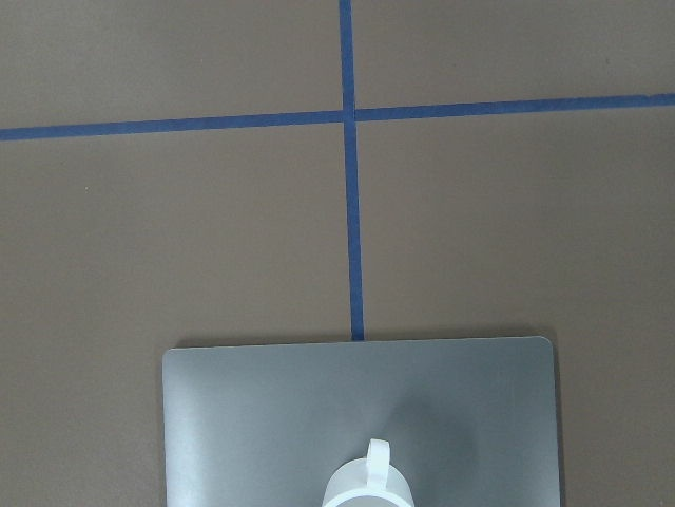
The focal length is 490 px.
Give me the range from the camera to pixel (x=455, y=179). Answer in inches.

I'd estimate 15.8 in.

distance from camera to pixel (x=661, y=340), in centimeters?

Roughly 38.8 cm.

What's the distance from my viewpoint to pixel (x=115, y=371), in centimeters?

Its depth is about 41.5 cm.

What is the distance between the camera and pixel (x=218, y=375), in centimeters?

Its depth is about 40.2 cm.

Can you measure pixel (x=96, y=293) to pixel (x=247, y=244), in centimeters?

I'd say 13.7 cm.

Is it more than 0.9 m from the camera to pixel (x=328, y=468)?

no

